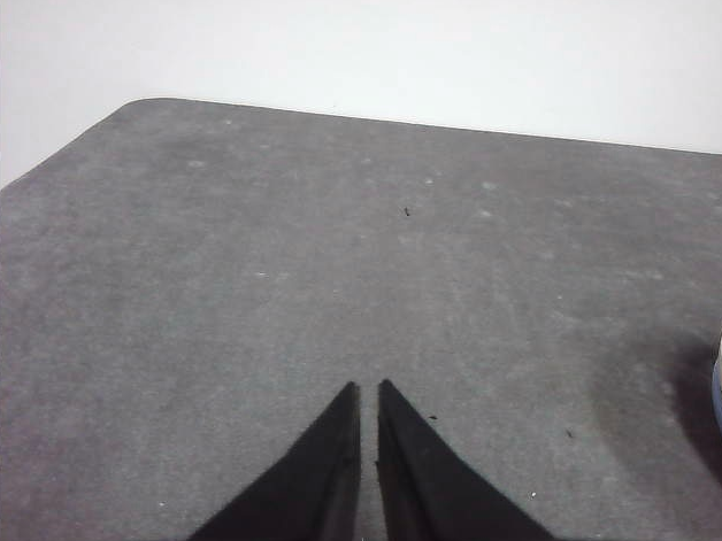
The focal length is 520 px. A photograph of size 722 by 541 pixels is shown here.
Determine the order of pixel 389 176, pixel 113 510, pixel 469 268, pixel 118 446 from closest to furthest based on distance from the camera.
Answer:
1. pixel 113 510
2. pixel 118 446
3. pixel 469 268
4. pixel 389 176

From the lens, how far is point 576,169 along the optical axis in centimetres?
62.3

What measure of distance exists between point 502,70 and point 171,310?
0.542 metres

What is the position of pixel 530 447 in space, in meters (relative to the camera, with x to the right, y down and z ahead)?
(0.086, 0.089, 0.263)

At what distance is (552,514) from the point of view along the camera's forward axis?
0.233m

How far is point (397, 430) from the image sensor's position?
0.096m

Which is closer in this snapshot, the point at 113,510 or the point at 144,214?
the point at 113,510

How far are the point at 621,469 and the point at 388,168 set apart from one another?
15.29 inches

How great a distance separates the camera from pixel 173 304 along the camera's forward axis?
0.334 metres

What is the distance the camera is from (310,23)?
2.122 ft

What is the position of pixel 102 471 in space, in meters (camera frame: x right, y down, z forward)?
(-0.113, 0.088, 0.231)

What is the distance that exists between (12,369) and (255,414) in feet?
0.430

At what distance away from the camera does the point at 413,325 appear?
1.111 ft

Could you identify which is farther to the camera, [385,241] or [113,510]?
[385,241]

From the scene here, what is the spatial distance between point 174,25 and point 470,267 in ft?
1.623

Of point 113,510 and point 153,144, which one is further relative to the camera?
point 153,144

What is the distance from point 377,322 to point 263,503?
0.265 meters

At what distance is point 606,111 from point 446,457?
74.1 centimetres

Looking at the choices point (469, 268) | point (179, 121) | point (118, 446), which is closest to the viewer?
point (118, 446)

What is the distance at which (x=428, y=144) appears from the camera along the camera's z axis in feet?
2.130

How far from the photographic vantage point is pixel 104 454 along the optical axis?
23.8 cm

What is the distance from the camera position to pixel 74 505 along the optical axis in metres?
0.216

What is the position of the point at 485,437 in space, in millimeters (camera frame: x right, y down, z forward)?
(64, 85, 266)
